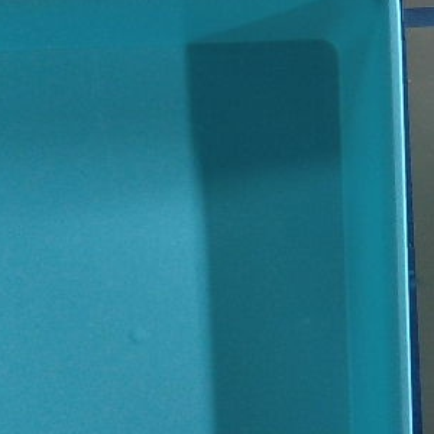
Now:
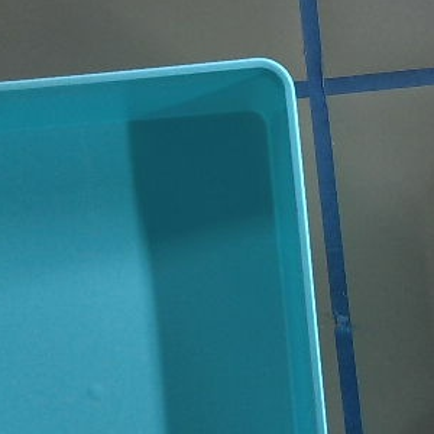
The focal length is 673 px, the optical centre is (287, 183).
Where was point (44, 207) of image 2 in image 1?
[89, 134]
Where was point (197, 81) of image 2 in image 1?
out of view
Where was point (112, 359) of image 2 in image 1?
[156, 302]
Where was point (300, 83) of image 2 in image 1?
hidden
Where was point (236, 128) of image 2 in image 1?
[304, 57]
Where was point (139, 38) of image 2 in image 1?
out of view
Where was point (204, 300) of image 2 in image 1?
[259, 244]
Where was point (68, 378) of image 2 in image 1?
[109, 320]
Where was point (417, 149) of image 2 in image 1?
out of view
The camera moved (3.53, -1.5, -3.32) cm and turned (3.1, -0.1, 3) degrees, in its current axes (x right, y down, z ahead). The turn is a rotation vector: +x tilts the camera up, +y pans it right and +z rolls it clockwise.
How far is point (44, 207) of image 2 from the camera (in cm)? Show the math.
Match in image 1: (89, 134)
Lens distortion: small
Corrected for the turn = (89, 134) rotated by (-3.1, 0.1, -3) degrees = (89, 181)
Parallax in x = 89 − 44 = 45 px
Pixels from centre = 89 − 287 = -198 px
Depth = (focal length × move right − pixels from centre × move ahead) / parallax = (673 × 3.53 − (-198) × (-3.32)) / 45 = (2375.69 − 657.36) / 45 = 1718.33 / 45 = 38.2 cm
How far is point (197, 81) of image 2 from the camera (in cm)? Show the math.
Match in image 1: out of view, so can't triangulate
Estimated depth ≈ 29.9 cm
